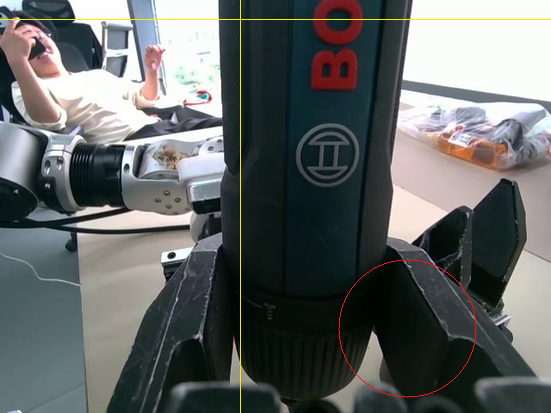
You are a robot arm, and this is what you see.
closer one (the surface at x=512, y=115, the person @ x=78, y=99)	surface at x=512, y=115
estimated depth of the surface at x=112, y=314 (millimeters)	263
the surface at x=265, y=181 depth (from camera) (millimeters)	64
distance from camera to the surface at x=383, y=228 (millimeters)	71
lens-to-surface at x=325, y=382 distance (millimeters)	84
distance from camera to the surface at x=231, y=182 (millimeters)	69
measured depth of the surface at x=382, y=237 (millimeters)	72
